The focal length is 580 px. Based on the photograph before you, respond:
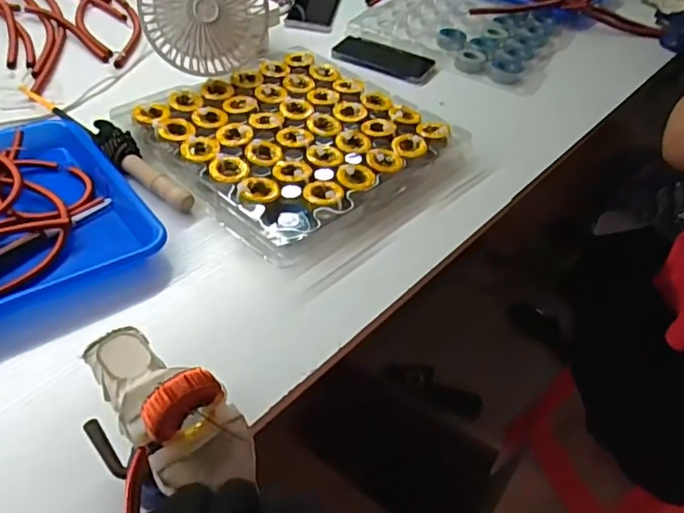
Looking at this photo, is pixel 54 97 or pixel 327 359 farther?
pixel 54 97

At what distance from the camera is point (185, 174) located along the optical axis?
1.937ft

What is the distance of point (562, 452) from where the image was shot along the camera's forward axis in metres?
1.140

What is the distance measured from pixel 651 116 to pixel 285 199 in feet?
2.532

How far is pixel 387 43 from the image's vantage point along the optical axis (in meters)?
0.912

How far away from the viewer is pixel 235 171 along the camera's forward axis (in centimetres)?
59.0

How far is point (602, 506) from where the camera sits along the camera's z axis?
1104 millimetres

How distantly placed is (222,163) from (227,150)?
0.030m

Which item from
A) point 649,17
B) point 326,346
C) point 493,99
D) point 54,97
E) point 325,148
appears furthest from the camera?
point 649,17

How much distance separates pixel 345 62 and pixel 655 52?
0.537 m

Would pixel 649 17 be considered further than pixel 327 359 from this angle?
Yes

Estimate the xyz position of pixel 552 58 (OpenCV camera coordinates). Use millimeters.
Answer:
(339, -319, 942)

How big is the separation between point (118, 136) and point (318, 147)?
21.2 centimetres

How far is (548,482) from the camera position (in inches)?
45.22

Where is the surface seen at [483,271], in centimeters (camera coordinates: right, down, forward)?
(37.2, 4.1, 154.2)

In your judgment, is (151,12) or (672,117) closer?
(151,12)

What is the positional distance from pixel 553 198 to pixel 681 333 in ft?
1.761

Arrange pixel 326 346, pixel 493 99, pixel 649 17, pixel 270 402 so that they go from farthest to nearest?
pixel 649 17
pixel 493 99
pixel 326 346
pixel 270 402

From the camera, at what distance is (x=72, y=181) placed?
602 mm

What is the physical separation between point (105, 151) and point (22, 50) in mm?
315

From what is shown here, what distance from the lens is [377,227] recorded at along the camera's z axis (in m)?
0.603

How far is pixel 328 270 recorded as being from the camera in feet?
1.818

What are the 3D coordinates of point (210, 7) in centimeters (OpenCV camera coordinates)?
(-14.8, -27.9, 65.6)
